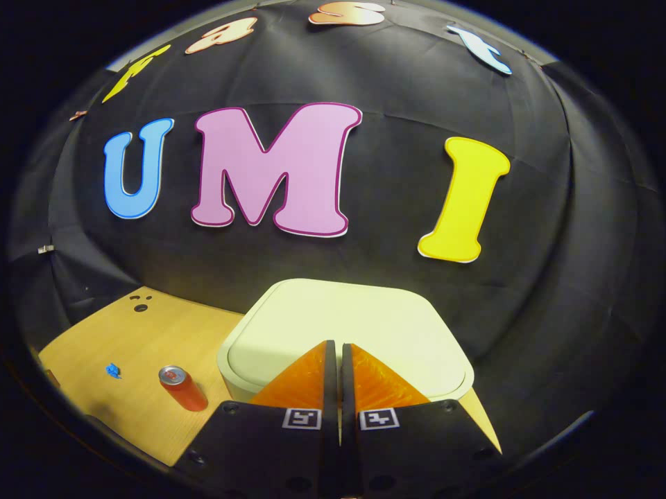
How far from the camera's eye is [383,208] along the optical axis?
1.356ft

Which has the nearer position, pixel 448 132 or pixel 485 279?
pixel 448 132

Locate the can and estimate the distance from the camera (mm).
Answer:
(184, 389), 218 mm

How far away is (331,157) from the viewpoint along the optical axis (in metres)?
0.378

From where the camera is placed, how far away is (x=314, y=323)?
0.665ft

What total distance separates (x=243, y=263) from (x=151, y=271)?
390 millimetres

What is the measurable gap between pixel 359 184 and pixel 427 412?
40.0cm

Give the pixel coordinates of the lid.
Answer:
[349,326]

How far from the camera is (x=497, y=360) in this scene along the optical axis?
0.478 m

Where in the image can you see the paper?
[113, 371]

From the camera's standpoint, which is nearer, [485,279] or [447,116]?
[447,116]

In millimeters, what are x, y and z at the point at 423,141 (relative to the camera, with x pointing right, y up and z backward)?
(170, 234, -352)

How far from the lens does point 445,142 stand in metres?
0.345

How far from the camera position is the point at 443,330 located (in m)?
0.198

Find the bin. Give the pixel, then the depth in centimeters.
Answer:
[235,377], 11.7 centimeters

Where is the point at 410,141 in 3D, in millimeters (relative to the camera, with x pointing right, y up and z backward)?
(144, 231, -355)

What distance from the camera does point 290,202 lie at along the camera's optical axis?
417 millimetres

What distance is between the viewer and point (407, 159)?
0.370 meters

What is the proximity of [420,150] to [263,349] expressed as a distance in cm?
42.8

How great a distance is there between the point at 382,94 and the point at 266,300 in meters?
0.443

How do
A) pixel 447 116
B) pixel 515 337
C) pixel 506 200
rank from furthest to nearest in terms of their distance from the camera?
pixel 515 337 → pixel 506 200 → pixel 447 116
